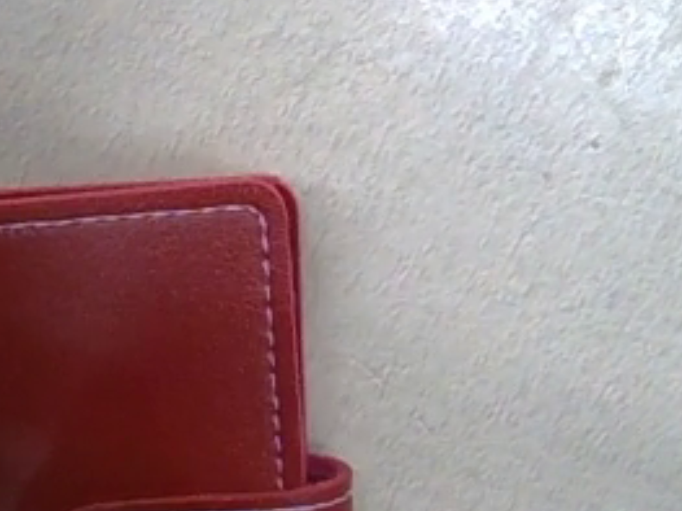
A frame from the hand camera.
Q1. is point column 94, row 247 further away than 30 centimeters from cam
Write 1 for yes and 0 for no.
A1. 0

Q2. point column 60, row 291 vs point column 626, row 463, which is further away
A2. point column 626, row 463

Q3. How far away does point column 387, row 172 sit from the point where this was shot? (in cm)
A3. 15.8 centimeters

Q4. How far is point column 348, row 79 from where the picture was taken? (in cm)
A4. 15.5 centimeters

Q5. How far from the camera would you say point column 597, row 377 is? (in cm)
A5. 16.6 centimeters

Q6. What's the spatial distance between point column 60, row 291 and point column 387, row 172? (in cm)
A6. 4.8 centimeters

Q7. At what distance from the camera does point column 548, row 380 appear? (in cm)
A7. 16.5 centimeters

